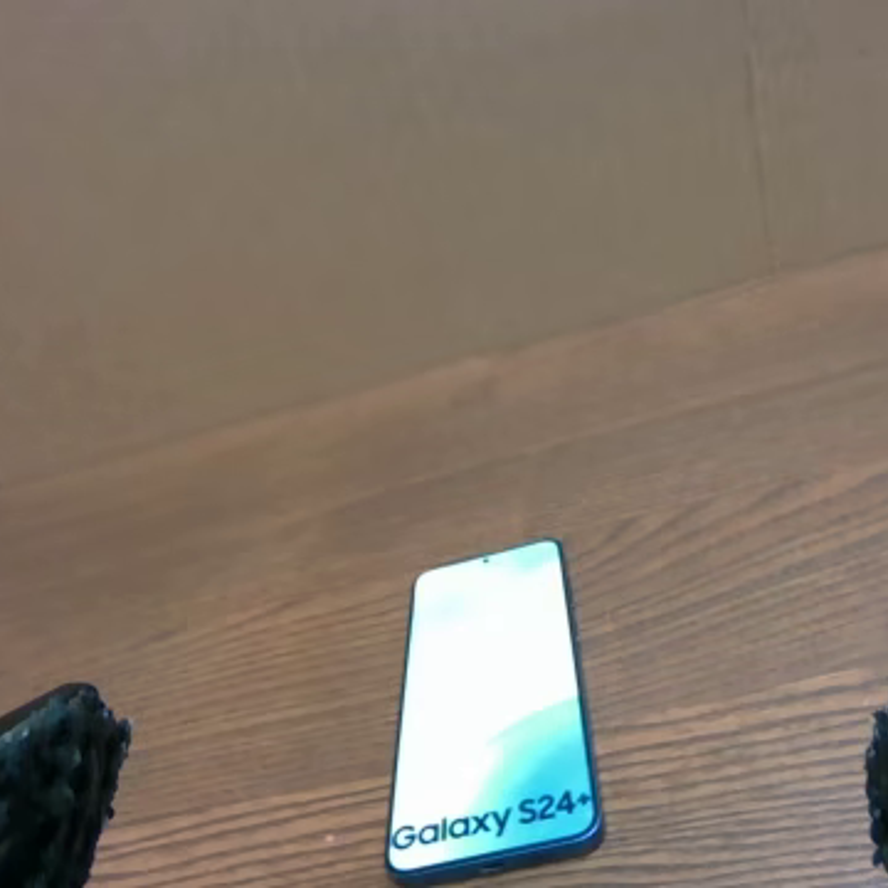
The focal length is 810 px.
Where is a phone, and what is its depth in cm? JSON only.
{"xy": [494, 800], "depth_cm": 27.3}
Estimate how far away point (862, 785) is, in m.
0.250
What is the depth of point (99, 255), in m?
0.595
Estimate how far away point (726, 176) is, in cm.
56.8
